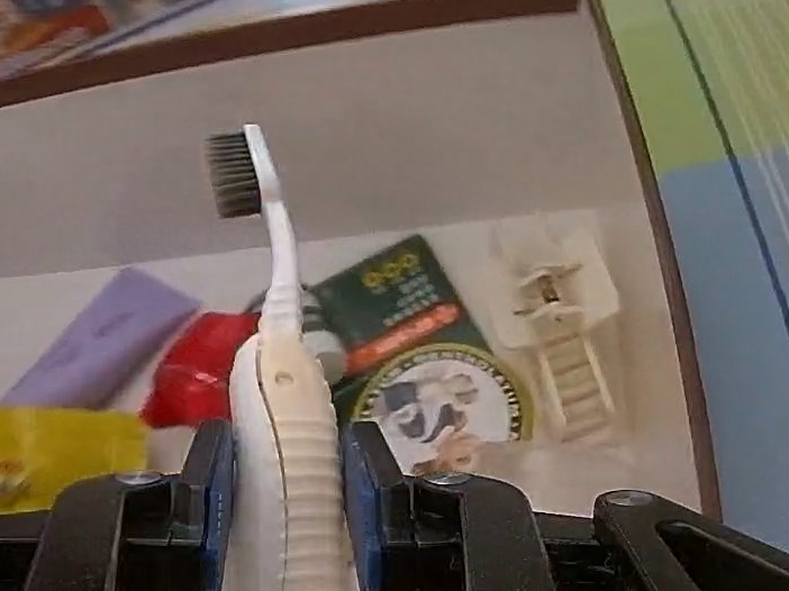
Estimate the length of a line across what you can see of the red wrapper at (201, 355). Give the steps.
Real span: about 4.3 cm
Endpoints: (181, 425), (215, 312)
Apparent span = sqrt((215 - 181)^2 + (425 - 312)^2) = 118 px
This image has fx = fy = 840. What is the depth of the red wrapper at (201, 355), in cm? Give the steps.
Depth = focal length * real span / apparent span = 840 * 4.3 / 118 = 30.6 cm
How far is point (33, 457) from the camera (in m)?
0.300
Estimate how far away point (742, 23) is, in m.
0.362
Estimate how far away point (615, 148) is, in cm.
23.3
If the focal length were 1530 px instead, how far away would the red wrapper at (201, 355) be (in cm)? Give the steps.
Depth = focal length * real span / apparent span = 1530 * 4.3 / 118 = 55.8 cm
